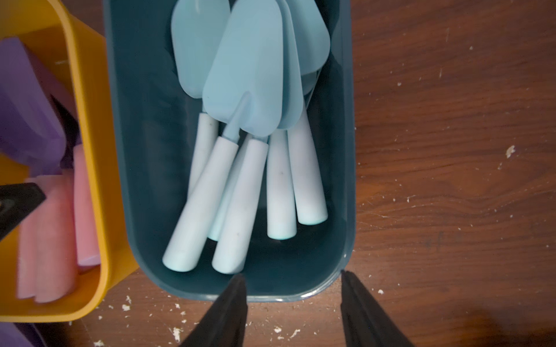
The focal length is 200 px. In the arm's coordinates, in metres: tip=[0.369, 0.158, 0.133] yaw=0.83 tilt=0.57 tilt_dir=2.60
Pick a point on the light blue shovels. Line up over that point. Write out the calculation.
Light blue shovels: at (255, 75)
Where the gripper would land: (298, 237)
Gap right in the image ≈ -0.031 m
Gap up in the image ≈ 0.124 m
Image right, in the arm's axes = (cos(yaw), sin(yaw)) = (cos(0.83), sin(0.83)) = (0.675, 0.738)
Image up, in the arm's axes = (-sin(yaw), cos(yaw)) = (-0.738, 0.675)
Move = gap right · image right + gap up · image up = -0.031 · (0.675, 0.738) + 0.124 · (-0.738, 0.675) = (-0.112, 0.061) m
Target = tip + move = (0.369, 0.158) + (-0.112, 0.061) = (0.257, 0.219) m
Distance to move = √((-0.112)² + 0.061²) = 0.128 m
Lined up before moving (within 0.02 m)? 0.128 ≥ 0.02, so no
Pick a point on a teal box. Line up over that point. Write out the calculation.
Teal box: at (126, 150)
Where the gripper would land: (298, 237)
Gap right in the image ≈ -0.121 m
Gap up in the image ≈ 0.068 m
Image right, in the arm's axes = (cos(yaw), sin(yaw)) = (cos(0.83), sin(0.83)) = (0.675, 0.738)
Image up, in the arm's axes = (-sin(yaw), cos(yaw)) = (-0.738, 0.675)
Move = gap right · image right + gap up · image up = -0.121 · (0.675, 0.738) + 0.068 · (-0.738, 0.675) = (-0.132, -0.043) m
Target = tip + move = (0.369, 0.158) + (-0.132, -0.043) = (0.237, 0.115) m
Distance to move = √((-0.132)² + (-0.043)²) = 0.139 m
Lined up before moving (within 0.02 m)? 0.139 ≥ 0.02, so no
